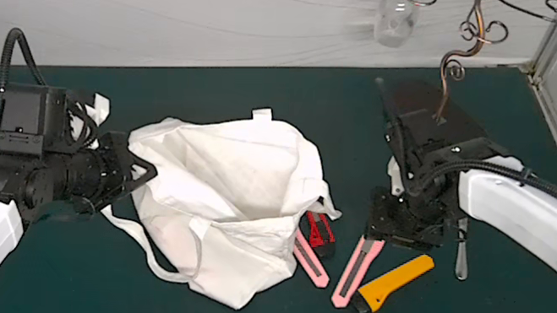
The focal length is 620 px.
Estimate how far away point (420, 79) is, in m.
1.09
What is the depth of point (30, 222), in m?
0.59
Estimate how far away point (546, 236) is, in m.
0.56
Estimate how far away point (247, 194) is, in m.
0.97
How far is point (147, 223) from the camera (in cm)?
97.6
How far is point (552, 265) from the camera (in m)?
0.56
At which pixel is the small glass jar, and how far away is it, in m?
(400, 11), 1.006 m
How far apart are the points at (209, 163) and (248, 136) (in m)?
0.17
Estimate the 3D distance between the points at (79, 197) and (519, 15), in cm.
64.9
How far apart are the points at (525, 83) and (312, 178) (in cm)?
64.3
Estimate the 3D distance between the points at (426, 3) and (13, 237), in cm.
63.6
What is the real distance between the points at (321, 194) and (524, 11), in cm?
39.0
